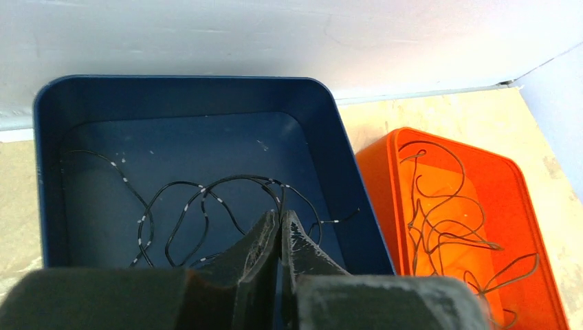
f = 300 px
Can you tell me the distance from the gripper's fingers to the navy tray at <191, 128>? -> 12.4 cm, roughly.
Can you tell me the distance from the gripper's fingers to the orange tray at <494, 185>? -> 30.8 cm, roughly.
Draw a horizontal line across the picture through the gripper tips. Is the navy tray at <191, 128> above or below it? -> The navy tray at <191, 128> appears above the gripper tips in the picture.
